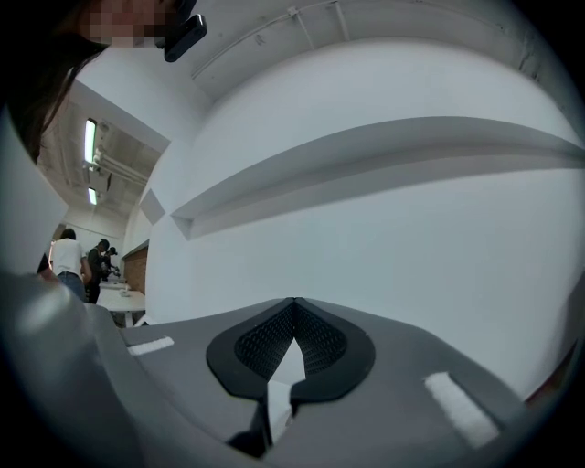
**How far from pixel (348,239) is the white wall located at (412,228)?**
20.1 cm

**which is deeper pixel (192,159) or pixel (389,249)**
pixel (192,159)

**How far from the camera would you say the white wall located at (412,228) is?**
33.8 cm

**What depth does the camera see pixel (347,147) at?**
38.8 cm

